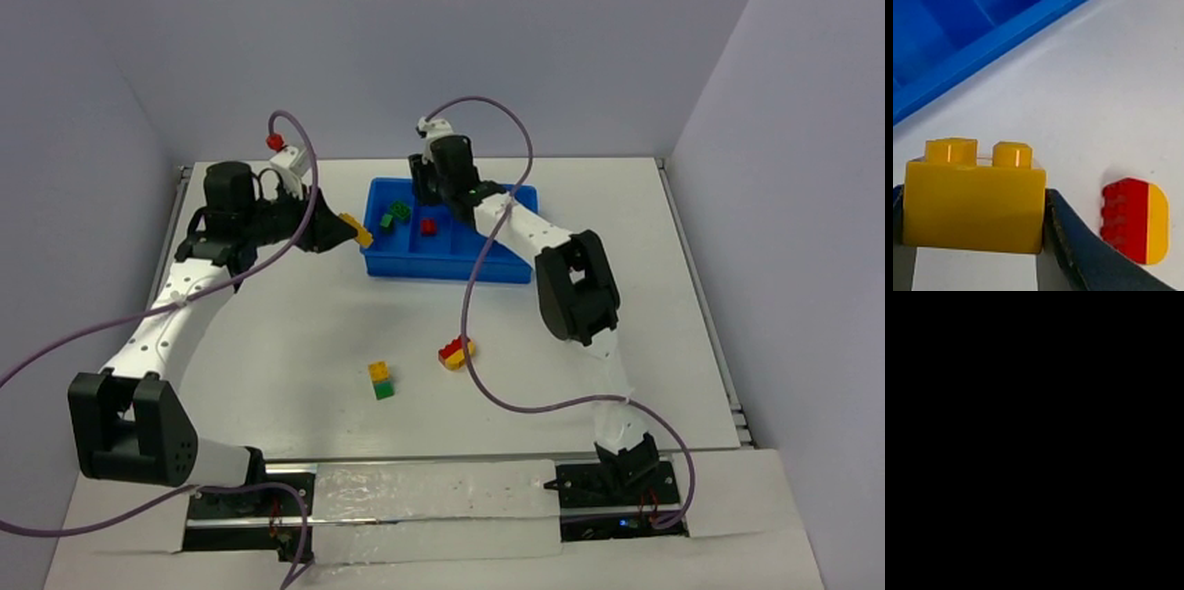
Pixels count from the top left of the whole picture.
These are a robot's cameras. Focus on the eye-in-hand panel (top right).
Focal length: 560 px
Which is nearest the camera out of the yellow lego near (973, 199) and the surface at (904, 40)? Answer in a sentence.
Looking at the yellow lego near (973, 199) and the surface at (904, 40), what sits nearer the lens is the yellow lego near (973, 199).
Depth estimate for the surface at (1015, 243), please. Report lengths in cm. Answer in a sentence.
The surface at (1015, 243) lies at roughly 12.3 centimeters from the camera.
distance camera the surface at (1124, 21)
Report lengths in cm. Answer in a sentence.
Seen from the camera, the surface at (1124, 21) lies at a depth of 51.6 centimeters.
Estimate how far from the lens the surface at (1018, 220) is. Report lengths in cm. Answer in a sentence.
The surface at (1018, 220) appears at a camera distance of 12.3 centimeters.
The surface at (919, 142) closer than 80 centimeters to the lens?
Yes
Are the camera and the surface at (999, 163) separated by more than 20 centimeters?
No
